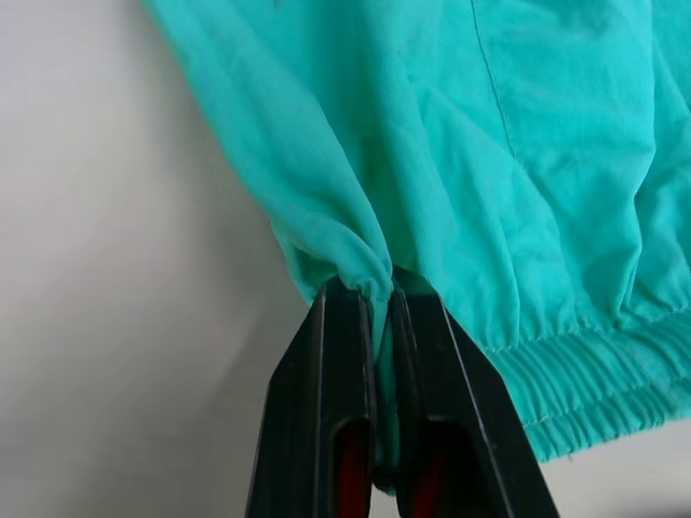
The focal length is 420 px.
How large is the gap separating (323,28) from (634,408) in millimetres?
122

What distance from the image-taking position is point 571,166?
5.13 inches

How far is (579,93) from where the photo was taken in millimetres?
135

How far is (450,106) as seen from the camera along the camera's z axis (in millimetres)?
118

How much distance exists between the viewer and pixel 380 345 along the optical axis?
7.3cm

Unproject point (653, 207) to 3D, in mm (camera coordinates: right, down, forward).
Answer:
(100, -16, 134)

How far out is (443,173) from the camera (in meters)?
0.11

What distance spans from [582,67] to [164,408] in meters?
0.16

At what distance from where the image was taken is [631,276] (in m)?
0.12

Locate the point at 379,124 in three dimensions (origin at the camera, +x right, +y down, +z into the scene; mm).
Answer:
(8, -33, 104)

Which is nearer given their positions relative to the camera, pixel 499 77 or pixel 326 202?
pixel 326 202

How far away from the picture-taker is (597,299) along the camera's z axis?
120mm

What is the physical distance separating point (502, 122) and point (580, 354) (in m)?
0.07

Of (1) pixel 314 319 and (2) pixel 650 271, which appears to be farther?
(2) pixel 650 271

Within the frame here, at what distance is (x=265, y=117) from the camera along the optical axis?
0.308ft

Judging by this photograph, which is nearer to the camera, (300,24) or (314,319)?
(314,319)

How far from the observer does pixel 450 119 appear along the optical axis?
11.7 cm

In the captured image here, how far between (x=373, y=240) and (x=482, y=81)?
2.93 inches

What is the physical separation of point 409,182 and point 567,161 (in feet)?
0.20

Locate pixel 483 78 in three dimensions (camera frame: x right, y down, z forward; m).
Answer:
(0.042, -0.054, 0.127)

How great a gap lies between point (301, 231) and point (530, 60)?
10.0 centimetres
